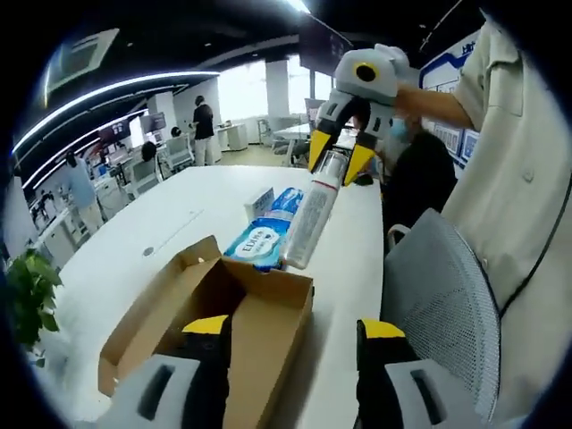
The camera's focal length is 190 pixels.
Between the brown shoe box seen at (224,309) and the bottle seen at (308,219), what's closest to the camera?
=> It looks like the bottle is nearer.
What's the depth to the small white carton seen at (259,204)? Answer in centimetres.
=> It's about 50.7 centimeters away.
How far is the brown shoe box seen at (224,309) away from the bottle seen at (308,219)? Answer in centimetres.
=> ~23.5 centimeters
Quick one: the surface at (349,349) or the surface at (197,260), which is farther out from the camera?
=> The surface at (197,260).
What distance separates the surface at (371,220) from the camera? Answer in centimetres.
=> It's roughly 50.9 centimeters from the lens.
